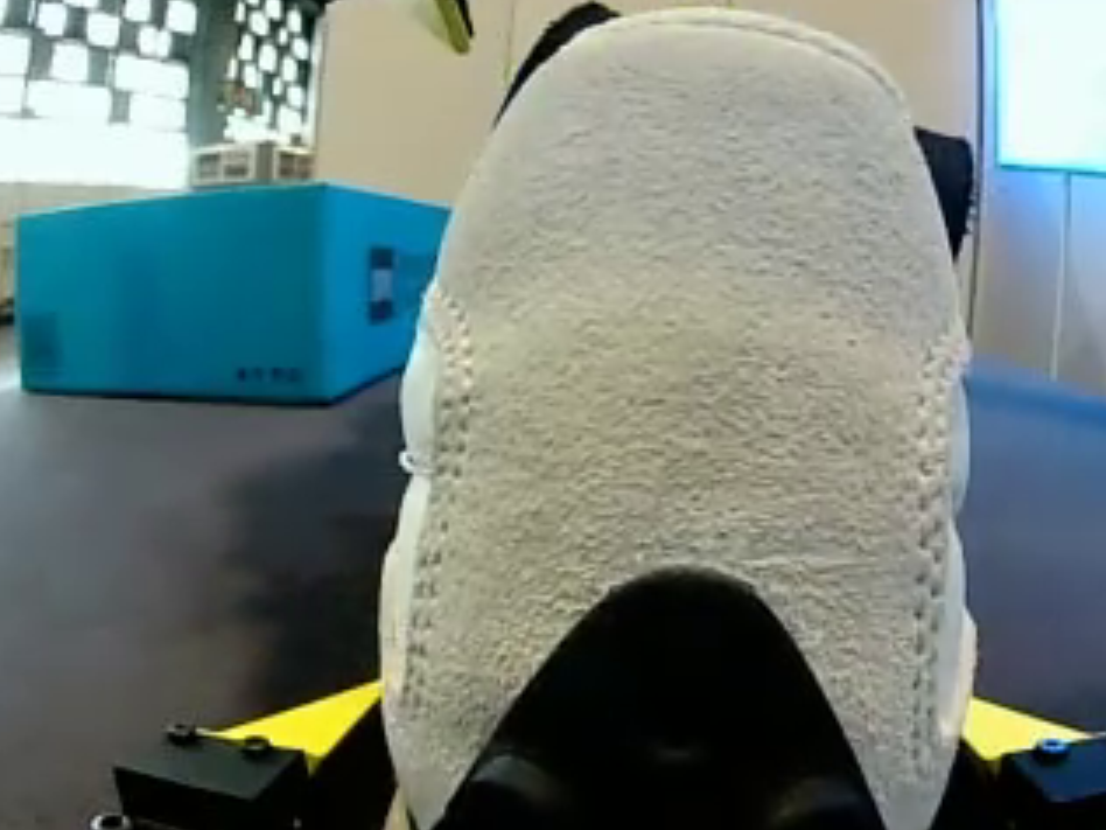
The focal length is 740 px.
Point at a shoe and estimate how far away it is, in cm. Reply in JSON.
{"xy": [691, 341], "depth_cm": 8.1}
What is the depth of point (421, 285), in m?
0.62
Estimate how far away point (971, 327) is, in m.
2.16
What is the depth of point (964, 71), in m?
1.95
